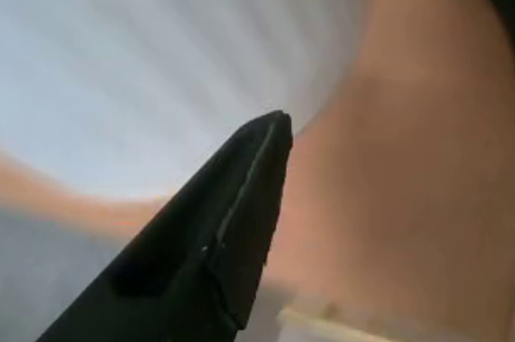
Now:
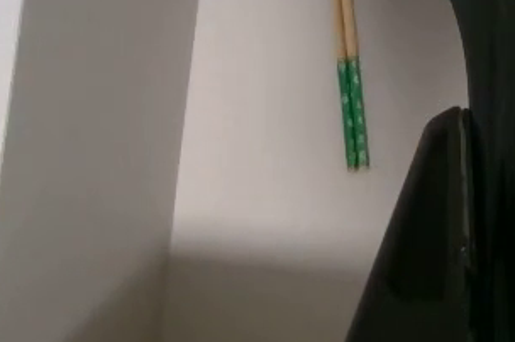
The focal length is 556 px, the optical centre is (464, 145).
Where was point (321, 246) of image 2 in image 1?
out of view
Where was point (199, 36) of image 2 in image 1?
out of view
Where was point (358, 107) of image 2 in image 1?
out of view
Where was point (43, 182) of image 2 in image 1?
out of view
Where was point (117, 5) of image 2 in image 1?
out of view
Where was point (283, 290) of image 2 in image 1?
out of view
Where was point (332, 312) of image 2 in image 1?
out of view
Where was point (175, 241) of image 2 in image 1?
out of view
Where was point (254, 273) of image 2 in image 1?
out of view
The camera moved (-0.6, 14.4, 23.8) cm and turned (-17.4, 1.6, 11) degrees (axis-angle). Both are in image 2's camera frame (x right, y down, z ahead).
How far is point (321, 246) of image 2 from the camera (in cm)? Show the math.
Match in image 1: out of view, so can't triangulate
Depth by eye ≈ 36.7 cm
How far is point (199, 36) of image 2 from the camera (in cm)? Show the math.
Match in image 1: out of view, so can't triangulate
Depth by eye ≈ 37.5 cm
